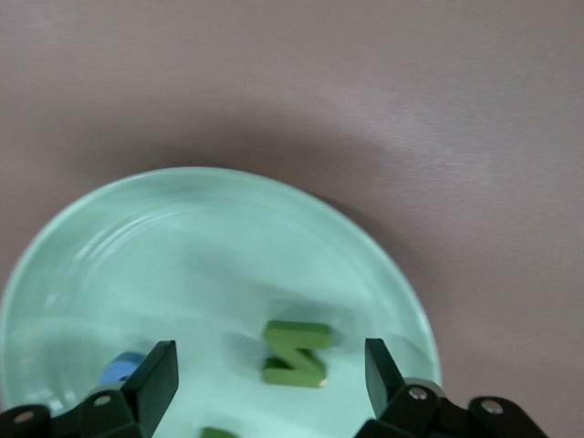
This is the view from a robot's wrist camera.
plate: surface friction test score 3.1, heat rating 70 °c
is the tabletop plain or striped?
plain

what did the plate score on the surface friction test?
it scored 3.1

Quick one: depth of the plate at (228, 255)?
The camera is 6.5 in from the plate at (228, 255).

Is the point at (136, 278) nearer to the point the photo was taken from than the point at (408, 411)?
No

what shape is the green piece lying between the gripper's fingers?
it's shaped like a letter n or z, depending on which way you look at it.

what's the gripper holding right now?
nothing, it's open

